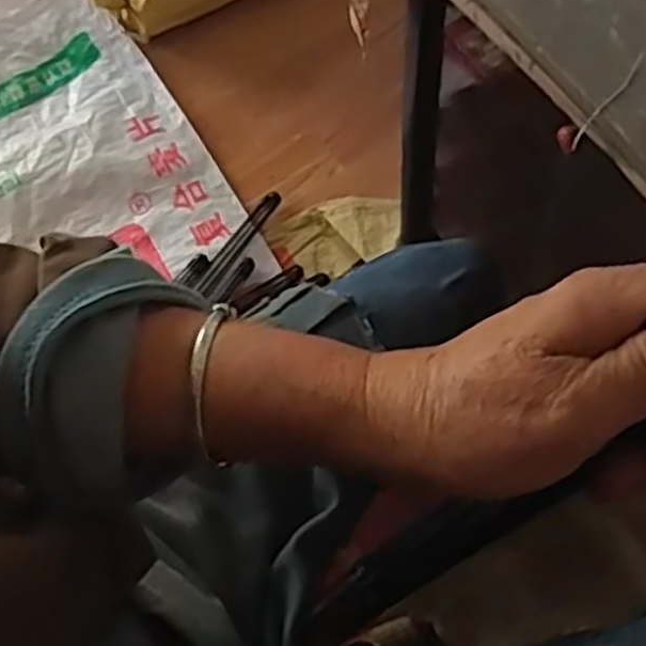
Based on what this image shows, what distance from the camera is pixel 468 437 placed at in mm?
242

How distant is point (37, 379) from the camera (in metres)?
0.273

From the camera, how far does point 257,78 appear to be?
1.328 m

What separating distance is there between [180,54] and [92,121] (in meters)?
0.174

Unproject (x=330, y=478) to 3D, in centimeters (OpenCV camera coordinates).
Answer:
(0.6, 9.2, 51.0)

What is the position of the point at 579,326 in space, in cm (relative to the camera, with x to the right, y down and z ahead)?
(7.4, 0.1, 23.8)

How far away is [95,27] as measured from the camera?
132.9 centimetres

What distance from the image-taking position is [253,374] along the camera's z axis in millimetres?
272

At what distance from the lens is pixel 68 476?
0.289 m

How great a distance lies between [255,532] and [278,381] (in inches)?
9.50

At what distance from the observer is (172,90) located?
1302mm

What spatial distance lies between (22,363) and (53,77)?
3.828 ft

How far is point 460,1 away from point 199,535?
312 mm

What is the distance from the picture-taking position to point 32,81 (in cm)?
132.3

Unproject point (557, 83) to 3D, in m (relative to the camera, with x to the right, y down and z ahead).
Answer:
(0.108, -0.110, 0.376)

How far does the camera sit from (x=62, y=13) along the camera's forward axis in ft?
4.387
